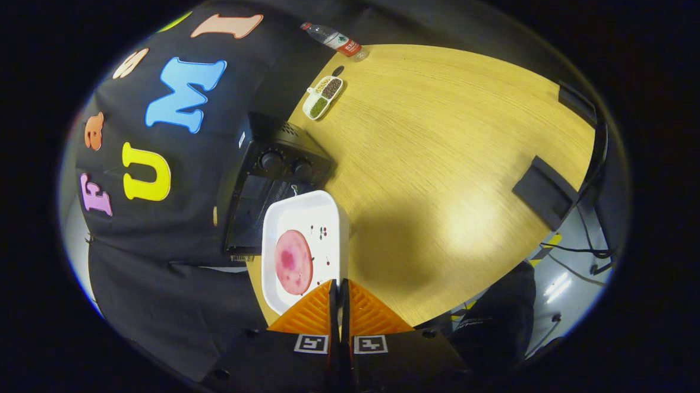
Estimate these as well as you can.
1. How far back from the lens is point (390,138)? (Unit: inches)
11.9 inches
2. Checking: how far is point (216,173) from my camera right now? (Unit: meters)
0.651 meters
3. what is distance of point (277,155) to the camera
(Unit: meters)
0.281 meters
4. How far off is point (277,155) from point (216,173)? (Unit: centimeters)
57.7 centimeters
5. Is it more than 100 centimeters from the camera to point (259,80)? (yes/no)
no
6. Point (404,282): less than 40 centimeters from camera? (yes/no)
yes
